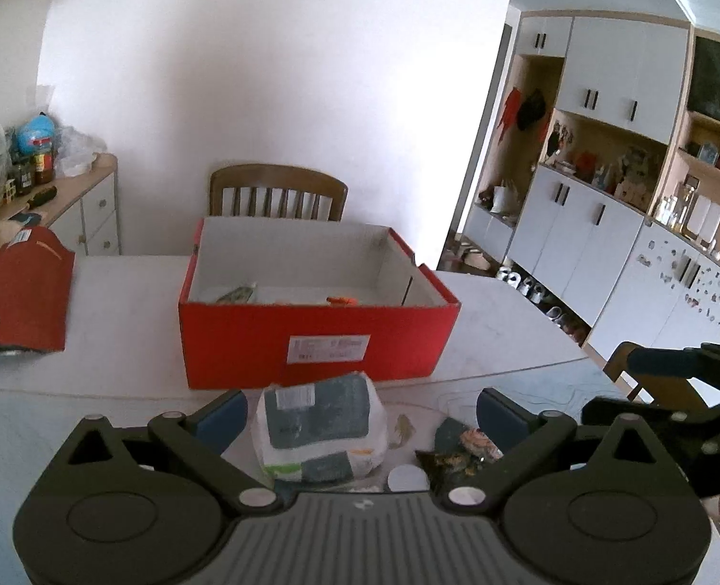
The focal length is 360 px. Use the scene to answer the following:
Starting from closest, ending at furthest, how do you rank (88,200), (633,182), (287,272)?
(287,272), (88,200), (633,182)

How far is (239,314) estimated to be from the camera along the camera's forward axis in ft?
0.96

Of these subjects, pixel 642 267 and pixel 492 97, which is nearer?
pixel 642 267

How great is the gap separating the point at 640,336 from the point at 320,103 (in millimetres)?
2016

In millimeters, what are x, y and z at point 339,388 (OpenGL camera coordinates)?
(-18, -81, -297)

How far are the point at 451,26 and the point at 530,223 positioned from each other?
1787mm

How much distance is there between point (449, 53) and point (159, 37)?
984 millimetres

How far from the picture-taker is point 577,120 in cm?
212.2

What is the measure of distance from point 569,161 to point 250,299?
279.7 cm

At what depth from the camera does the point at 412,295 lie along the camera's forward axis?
0.46m

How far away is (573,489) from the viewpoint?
5.2 centimetres

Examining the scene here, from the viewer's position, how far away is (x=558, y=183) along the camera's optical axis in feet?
7.11

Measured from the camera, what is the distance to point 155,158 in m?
0.97

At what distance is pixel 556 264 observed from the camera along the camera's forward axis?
87.93 inches

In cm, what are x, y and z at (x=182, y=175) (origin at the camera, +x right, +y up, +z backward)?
(-58.6, 39.1, -104.0)

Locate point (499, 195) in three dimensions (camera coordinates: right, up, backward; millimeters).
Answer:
(1197, 842, -2848)

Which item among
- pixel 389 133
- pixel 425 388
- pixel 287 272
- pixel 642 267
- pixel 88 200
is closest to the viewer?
pixel 425 388

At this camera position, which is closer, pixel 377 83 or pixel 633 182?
pixel 377 83

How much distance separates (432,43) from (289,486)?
4.347 ft

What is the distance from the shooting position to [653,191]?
4.908 ft

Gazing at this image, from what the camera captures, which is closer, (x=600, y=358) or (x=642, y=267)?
(x=642, y=267)

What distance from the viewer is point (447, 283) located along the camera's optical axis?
66.8cm

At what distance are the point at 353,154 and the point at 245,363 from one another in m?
1.02
